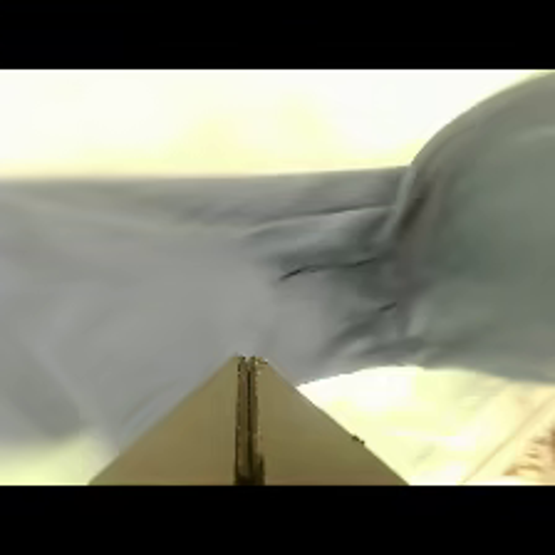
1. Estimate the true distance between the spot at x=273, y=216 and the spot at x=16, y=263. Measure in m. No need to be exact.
roughly 0.17m
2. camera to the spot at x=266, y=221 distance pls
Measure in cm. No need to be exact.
roughly 41cm
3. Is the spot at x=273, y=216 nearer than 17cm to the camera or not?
no
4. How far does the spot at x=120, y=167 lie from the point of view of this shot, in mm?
roughly 353mm
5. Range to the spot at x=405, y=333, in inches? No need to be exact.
roughly 19in
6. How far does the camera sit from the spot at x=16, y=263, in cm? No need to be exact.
roughly 33cm
